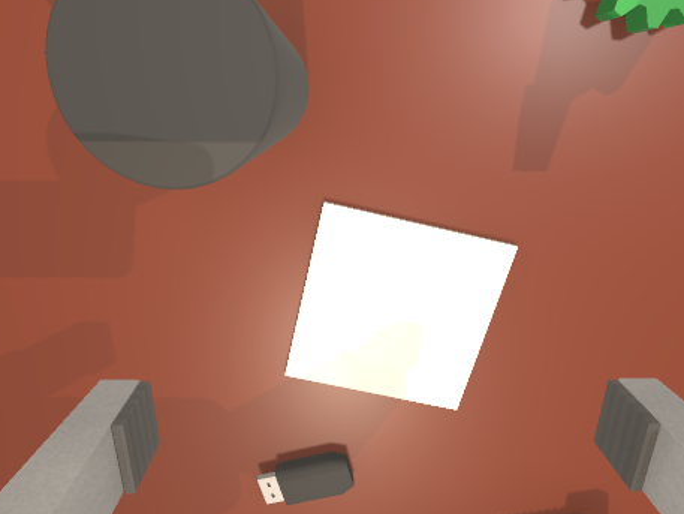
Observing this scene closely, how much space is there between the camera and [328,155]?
0.534 ft

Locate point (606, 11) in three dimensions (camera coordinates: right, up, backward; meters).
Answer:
(0.081, 0.075, -0.143)

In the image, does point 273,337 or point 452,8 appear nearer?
point 452,8

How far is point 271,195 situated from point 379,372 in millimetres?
83

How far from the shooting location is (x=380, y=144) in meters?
0.162

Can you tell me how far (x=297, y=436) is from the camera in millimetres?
201

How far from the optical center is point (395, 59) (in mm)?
153

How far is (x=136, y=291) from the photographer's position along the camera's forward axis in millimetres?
178

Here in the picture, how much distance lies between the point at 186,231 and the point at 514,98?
0.125m

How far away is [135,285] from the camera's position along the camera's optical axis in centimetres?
17.8

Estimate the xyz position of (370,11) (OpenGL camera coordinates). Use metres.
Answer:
(0.009, 0.079, -0.148)

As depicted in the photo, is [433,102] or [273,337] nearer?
[433,102]

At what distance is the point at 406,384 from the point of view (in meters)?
0.190

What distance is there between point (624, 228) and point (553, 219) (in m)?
0.027

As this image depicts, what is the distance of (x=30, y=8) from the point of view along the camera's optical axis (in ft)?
0.482

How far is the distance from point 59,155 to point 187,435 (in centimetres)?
12.4
